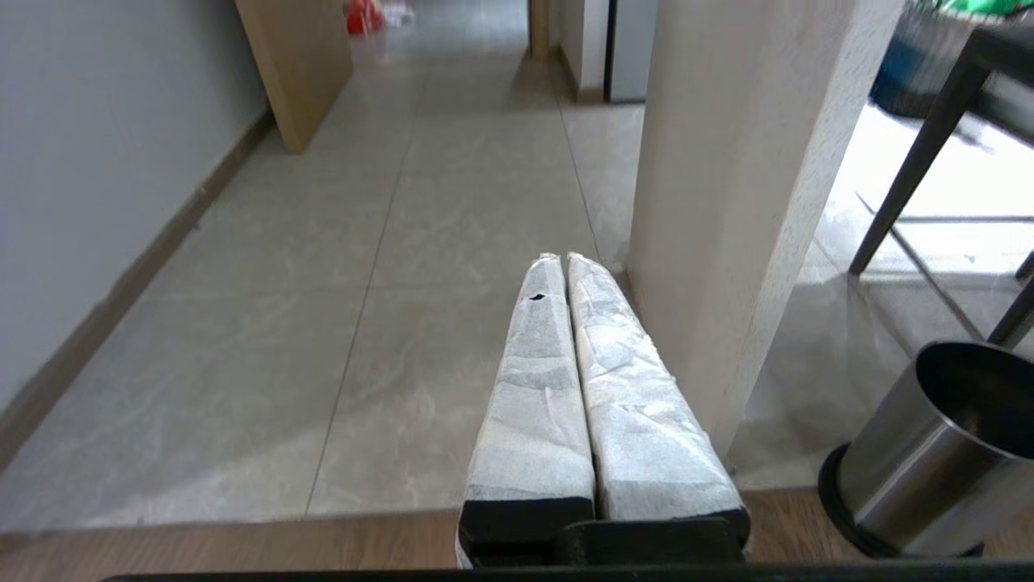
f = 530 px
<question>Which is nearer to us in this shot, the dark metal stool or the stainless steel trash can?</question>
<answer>The stainless steel trash can.</answer>
